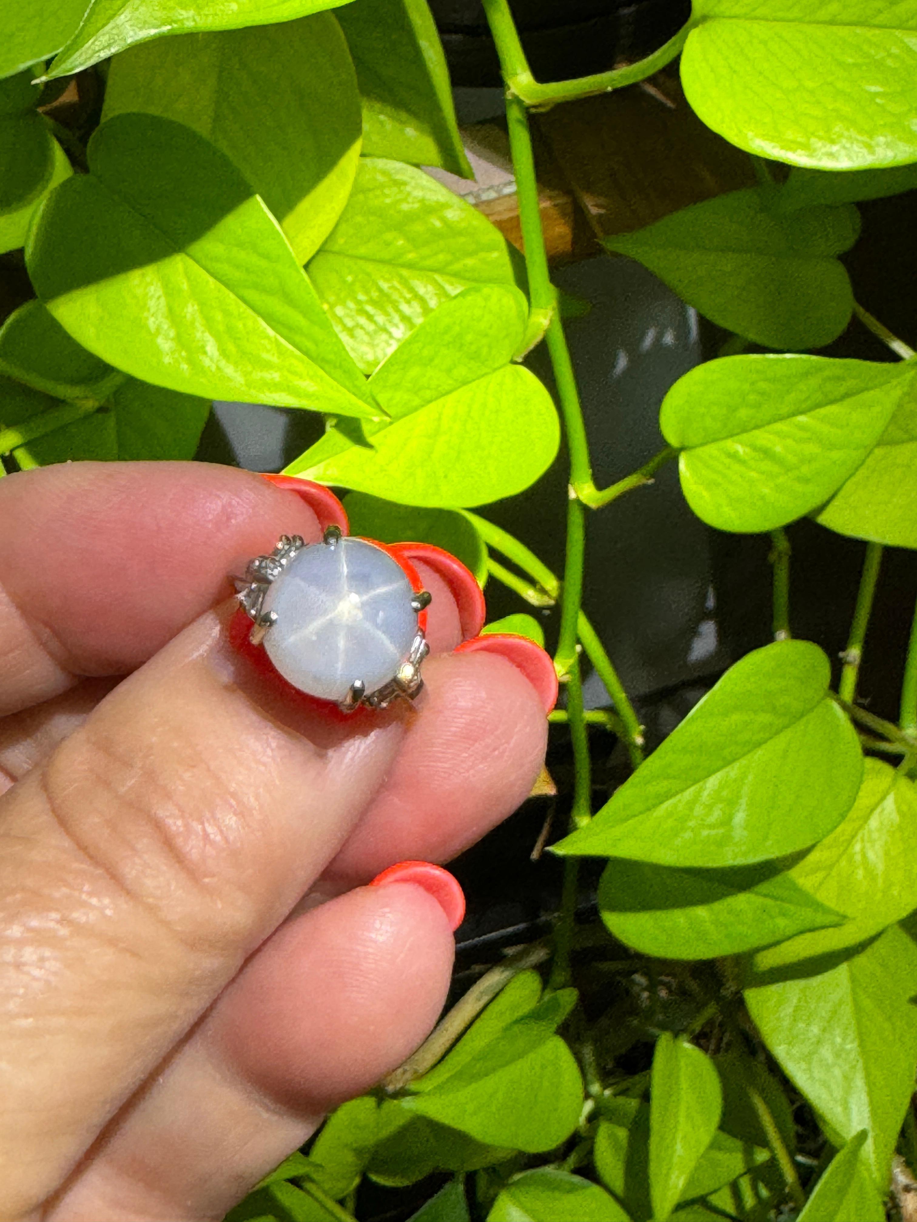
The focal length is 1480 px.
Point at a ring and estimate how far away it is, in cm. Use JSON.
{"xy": [339, 619], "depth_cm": 12.8}
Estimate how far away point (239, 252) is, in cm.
13.8
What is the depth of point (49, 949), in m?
0.13
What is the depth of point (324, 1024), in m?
0.15
